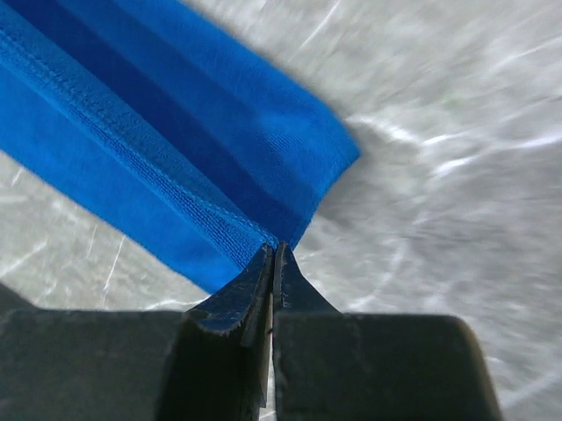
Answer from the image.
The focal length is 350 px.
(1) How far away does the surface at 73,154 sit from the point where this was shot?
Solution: Around 23.1 centimeters
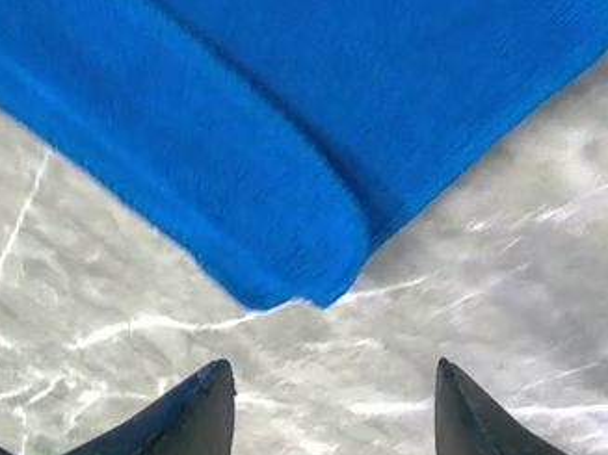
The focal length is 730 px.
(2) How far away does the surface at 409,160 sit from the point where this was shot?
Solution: Around 18.4 centimeters
